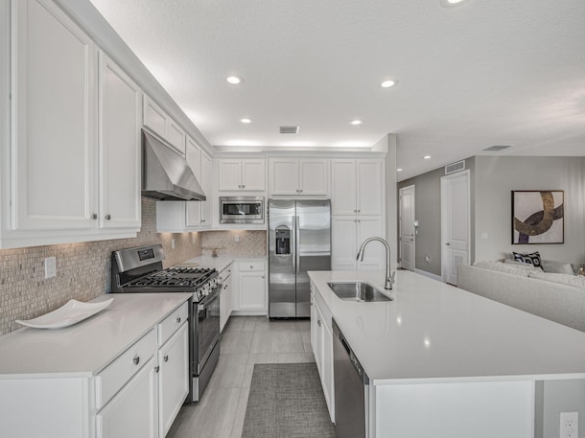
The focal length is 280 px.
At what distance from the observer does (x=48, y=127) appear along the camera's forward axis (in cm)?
119

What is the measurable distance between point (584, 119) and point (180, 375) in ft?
17.4

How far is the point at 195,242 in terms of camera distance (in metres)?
4.25

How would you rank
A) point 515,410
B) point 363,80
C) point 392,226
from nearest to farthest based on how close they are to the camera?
point 515,410 < point 363,80 < point 392,226

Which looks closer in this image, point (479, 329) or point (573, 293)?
point (479, 329)

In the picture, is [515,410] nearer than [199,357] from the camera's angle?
Yes

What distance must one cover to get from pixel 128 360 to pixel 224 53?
6.83ft

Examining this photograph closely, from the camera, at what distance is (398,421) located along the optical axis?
1.01 m

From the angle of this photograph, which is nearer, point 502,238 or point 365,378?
point 365,378

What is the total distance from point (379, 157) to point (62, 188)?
389 centimetres

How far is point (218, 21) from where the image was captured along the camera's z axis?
1778mm

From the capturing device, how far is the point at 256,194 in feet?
14.1

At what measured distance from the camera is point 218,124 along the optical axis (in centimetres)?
363

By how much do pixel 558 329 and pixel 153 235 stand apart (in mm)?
3193

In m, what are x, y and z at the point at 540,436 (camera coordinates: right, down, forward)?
(0.91, 0.80, 1.01)

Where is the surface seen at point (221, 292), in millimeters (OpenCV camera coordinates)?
(-838, 865, 3264)

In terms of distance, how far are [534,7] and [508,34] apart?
0.23 meters

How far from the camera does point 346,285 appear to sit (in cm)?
247

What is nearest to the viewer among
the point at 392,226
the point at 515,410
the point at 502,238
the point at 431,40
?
the point at 515,410

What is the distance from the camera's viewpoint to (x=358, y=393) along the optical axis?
1181 millimetres

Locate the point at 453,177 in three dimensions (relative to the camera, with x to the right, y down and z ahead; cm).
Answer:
(363, -93, 629)

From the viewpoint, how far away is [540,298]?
2.83 metres

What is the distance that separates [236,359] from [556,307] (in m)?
3.18
